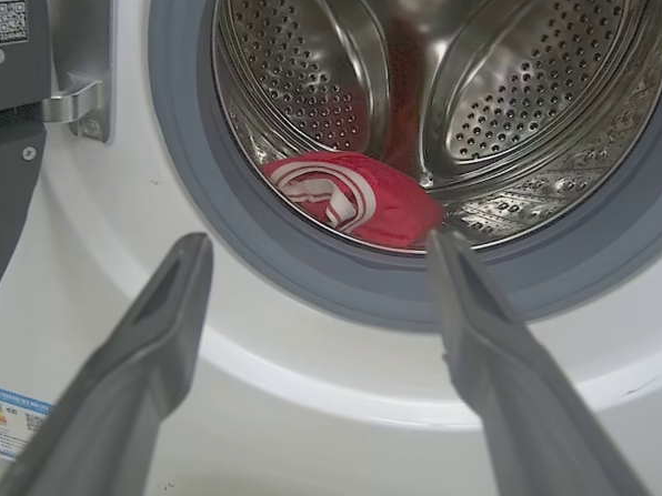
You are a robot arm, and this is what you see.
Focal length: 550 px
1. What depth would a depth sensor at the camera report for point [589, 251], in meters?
0.358 m
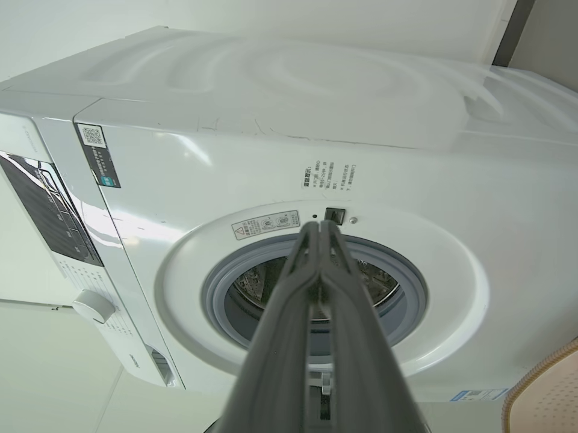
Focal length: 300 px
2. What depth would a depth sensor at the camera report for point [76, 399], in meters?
1.135 m
